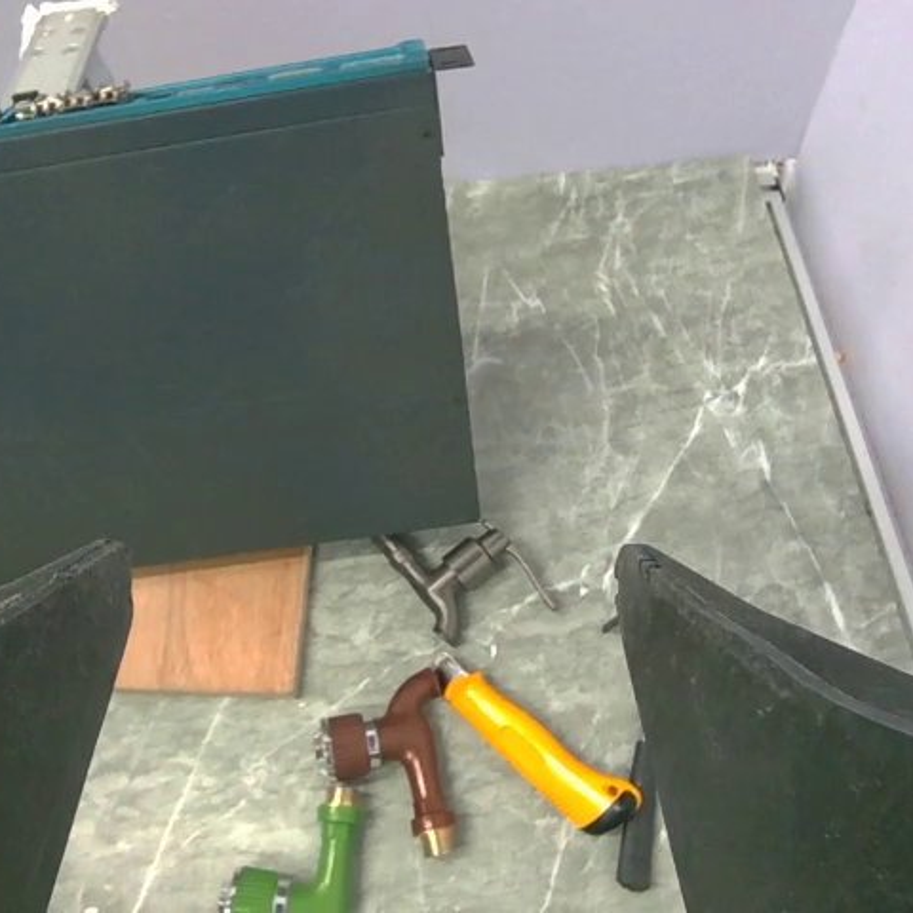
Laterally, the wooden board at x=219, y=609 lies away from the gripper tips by 11.7 centimeters left.
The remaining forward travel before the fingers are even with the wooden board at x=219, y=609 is 19.9 centimeters.
